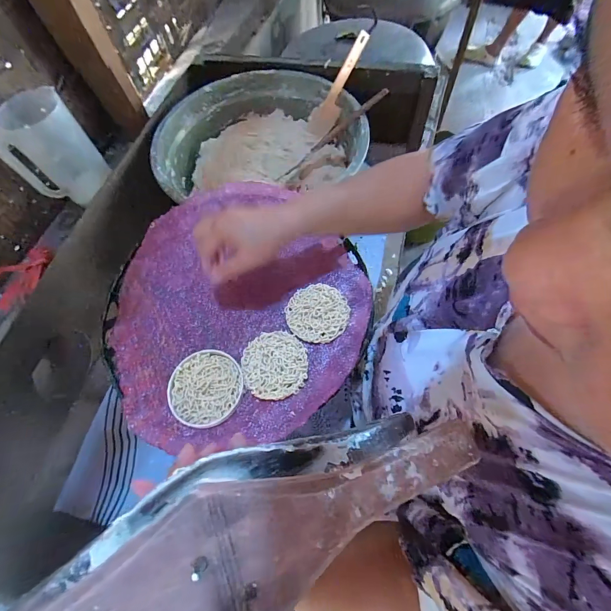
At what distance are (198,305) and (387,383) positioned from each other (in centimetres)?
26.4

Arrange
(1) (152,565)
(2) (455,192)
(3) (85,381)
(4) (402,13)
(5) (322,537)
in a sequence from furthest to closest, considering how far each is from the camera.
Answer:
(4) (402,13)
(3) (85,381)
(2) (455,192)
(5) (322,537)
(1) (152,565)

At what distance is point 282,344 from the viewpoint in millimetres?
397

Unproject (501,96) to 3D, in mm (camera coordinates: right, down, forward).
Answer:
(1261, -1343, 2092)

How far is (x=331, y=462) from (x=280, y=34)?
1.42m

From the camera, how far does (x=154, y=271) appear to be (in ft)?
1.51

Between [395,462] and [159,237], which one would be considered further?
[159,237]

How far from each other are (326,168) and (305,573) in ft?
2.30

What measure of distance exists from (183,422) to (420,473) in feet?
0.94

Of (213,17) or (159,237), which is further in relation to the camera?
(213,17)

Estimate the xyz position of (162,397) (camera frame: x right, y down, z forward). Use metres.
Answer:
(-0.169, 0.109, 0.385)

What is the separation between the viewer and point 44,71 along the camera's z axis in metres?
0.61

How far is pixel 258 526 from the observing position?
131 millimetres

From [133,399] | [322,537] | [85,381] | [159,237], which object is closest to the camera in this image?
[322,537]

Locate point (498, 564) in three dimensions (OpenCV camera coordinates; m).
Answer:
(0.116, 0.156, 0.196)

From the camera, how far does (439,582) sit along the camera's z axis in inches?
8.41

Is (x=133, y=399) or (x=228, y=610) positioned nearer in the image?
(x=228, y=610)

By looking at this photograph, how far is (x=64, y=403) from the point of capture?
1.935 feet

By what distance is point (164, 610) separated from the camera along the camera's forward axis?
115 millimetres

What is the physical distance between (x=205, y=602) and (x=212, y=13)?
137.4 centimetres

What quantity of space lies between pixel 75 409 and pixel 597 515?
28.56 inches

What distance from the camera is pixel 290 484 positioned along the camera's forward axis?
0.14 metres

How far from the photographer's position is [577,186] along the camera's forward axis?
214 mm
